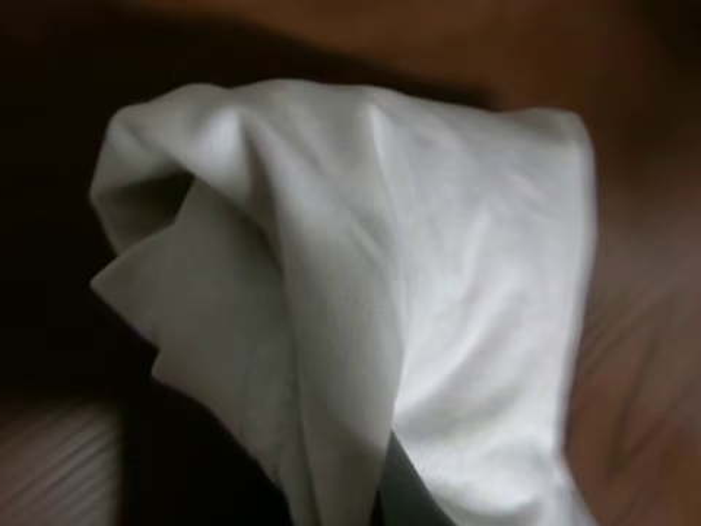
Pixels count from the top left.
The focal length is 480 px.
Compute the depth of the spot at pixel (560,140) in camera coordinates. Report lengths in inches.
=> That's 8.3 inches.
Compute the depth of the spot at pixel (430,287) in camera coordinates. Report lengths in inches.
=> Roughly 6.6 inches from the viewpoint.
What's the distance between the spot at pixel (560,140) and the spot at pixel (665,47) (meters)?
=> Roughly 0.126 meters.
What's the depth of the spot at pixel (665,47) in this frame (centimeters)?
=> 27.3 centimeters, roughly.
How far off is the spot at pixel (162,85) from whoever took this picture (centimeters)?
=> 12.6 centimeters or so.
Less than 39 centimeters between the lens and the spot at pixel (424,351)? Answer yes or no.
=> Yes
